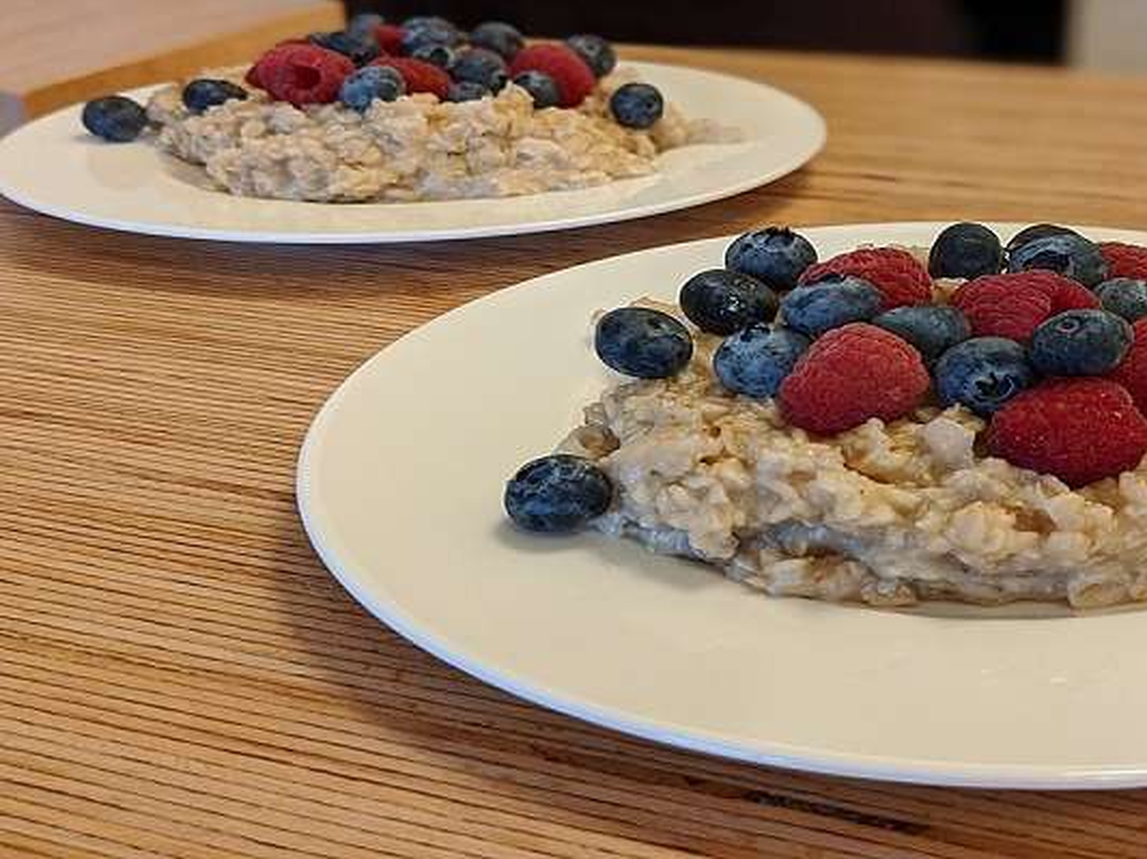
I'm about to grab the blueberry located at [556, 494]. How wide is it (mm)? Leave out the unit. 15
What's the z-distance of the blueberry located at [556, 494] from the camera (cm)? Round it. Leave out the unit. 34
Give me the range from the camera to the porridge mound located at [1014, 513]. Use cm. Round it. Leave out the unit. 33
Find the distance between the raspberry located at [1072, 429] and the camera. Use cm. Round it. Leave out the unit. 33
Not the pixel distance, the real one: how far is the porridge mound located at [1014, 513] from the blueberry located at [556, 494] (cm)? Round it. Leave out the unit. 6
